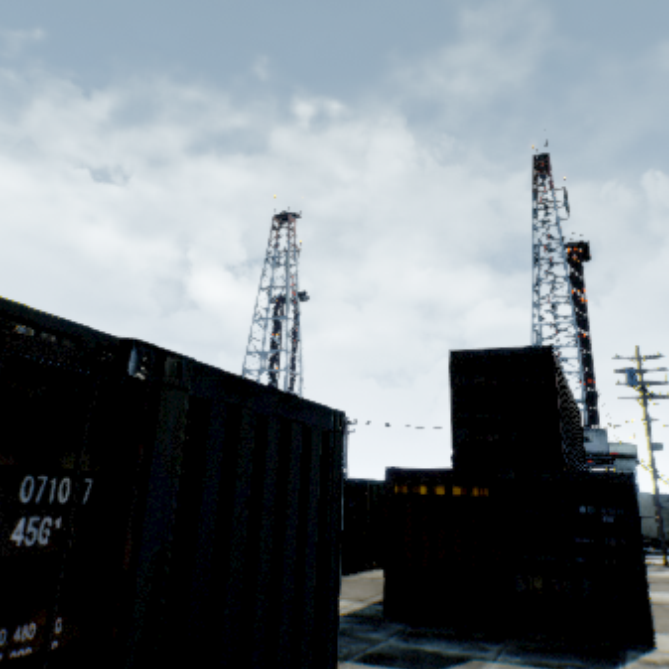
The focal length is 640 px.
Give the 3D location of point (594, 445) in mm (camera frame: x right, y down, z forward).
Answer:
(19858, 8160, 50025)

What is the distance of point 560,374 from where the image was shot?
18.2 meters

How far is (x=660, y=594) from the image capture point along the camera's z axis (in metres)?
20.1

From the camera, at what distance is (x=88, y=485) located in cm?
304

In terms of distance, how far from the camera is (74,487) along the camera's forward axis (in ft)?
9.58

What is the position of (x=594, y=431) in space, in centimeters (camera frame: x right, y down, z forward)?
(1999, 715, 5020)

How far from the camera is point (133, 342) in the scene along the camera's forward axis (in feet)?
10.6

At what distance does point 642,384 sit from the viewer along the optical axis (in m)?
31.0

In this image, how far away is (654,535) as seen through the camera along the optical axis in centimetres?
4424

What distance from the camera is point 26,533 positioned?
273cm

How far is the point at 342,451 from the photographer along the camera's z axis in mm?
5666
